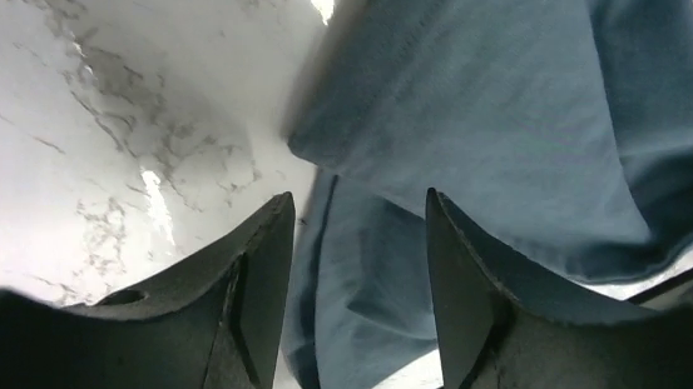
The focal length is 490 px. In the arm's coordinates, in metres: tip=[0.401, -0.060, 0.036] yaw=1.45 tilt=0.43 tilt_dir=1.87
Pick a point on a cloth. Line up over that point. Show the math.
Cloth: at (530, 69)
Spot straight below the gripper: (336, 165)
Gap right in the image ≈ 0.060 m
Gap up in the image ≈ 0.029 m
Image right, in the arm's axes = (cos(yaw), sin(yaw)) = (cos(1.45), sin(1.45)) = (0.121, 0.993)
Image up, in the arm's axes = (-sin(yaw), cos(yaw)) = (-0.993, 0.121)
Move = gap right · image right + gap up · image up = 0.060 · (0.121, 0.993) + 0.029 · (-0.993, 0.121) = (-0.022, 0.063) m
Goal = tip + move = (0.401, -0.060) + (-0.022, 0.063) = (0.379, 0.003) m
Distance to move = √((-0.022)² + 0.063²) = 0.067 m
Lined up before moving (within 0.02 m)? 0.067 ≥ 0.02, so no
